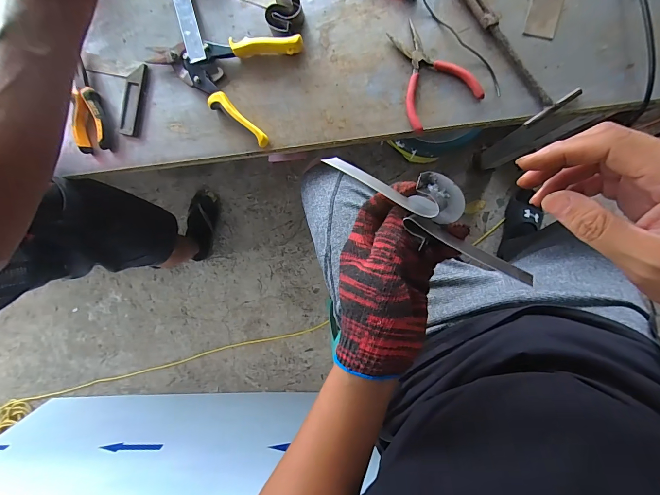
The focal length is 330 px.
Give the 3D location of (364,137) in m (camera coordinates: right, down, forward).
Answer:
(0.050, -0.160, 0.488)

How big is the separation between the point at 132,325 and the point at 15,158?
4.265 feet

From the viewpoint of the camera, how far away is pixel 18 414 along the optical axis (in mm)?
1452

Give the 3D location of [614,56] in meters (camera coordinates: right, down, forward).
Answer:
(0.373, -0.250, 0.438)

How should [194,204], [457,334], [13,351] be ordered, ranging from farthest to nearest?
1. [13,351]
2. [194,204]
3. [457,334]

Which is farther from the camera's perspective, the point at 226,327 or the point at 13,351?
the point at 13,351

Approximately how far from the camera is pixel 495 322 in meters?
0.42

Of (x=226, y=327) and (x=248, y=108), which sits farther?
(x=226, y=327)

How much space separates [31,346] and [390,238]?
1864mm

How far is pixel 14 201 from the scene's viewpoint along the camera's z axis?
11.88 inches

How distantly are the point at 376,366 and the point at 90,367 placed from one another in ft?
5.29

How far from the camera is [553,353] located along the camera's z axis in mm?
375

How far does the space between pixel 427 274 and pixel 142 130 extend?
1.649 feet

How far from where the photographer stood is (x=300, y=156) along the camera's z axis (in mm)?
1268

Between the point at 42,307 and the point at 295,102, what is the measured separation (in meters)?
1.56

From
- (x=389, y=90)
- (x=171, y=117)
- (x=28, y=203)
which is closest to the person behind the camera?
(x=28, y=203)

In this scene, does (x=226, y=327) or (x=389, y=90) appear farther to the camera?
(x=226, y=327)

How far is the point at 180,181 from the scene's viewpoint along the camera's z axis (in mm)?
1312

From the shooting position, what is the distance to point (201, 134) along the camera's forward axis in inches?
20.47

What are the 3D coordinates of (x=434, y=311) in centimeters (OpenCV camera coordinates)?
(13.6, 8.4, 43.6)

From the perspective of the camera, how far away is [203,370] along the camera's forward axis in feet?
4.45

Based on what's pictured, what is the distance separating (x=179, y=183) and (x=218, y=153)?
35.63 inches

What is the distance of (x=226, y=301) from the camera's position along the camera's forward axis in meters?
1.32
